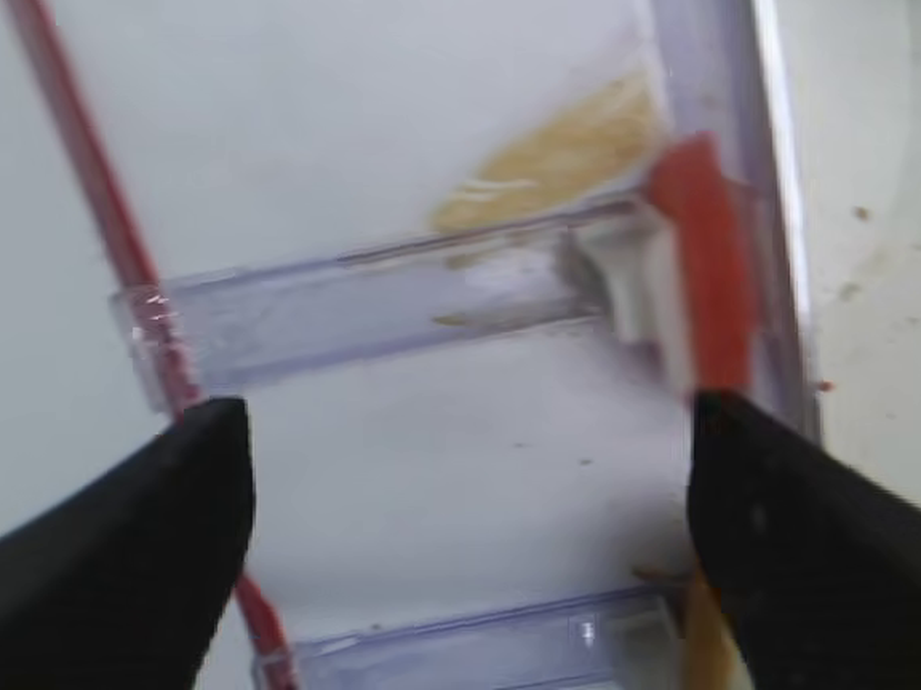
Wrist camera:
[request] The standing tomato slice @ (x=707, y=275) is on the left or the right of the end effector?
[reply] right
[request] Does the TCP fall short of the standing tomato slice @ (x=707, y=275) after 30 mm along its heading? True or false?
[reply] true
